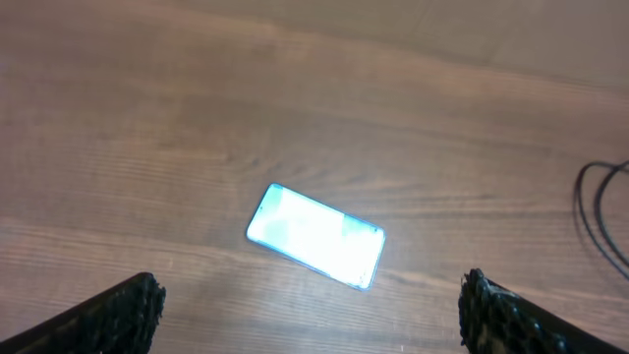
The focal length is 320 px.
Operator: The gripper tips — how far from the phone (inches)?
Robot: Roughly 11.3 inches
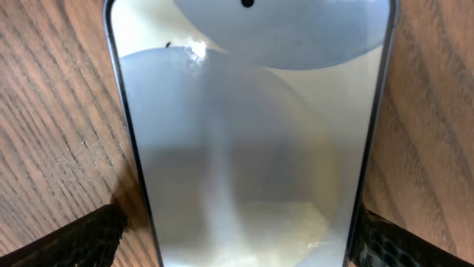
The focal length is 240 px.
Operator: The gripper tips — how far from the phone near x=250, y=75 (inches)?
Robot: Roughly 2.2 inches
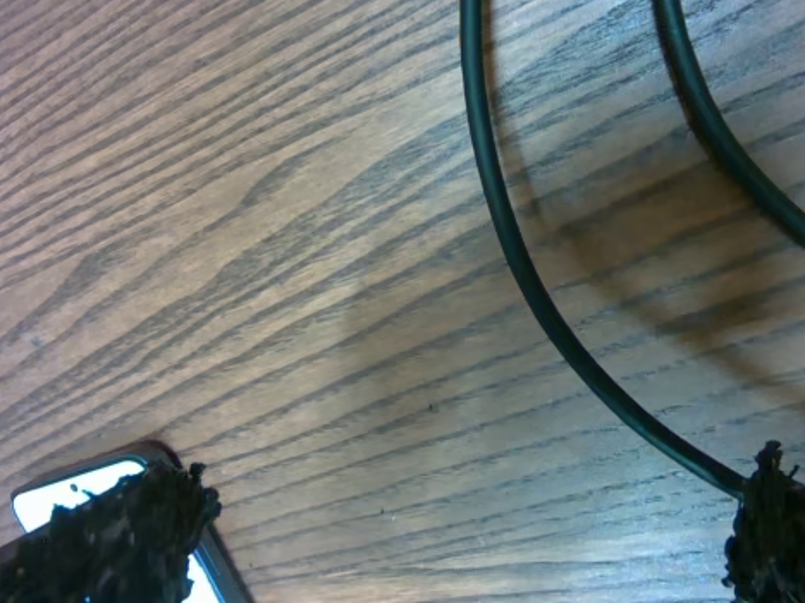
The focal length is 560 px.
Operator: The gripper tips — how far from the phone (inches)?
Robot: Roughly 6.7 inches
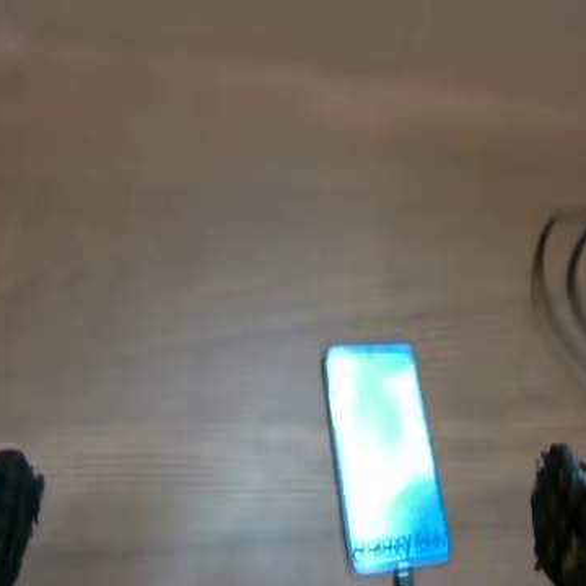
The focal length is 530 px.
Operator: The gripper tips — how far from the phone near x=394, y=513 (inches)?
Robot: Roughly 12.3 inches
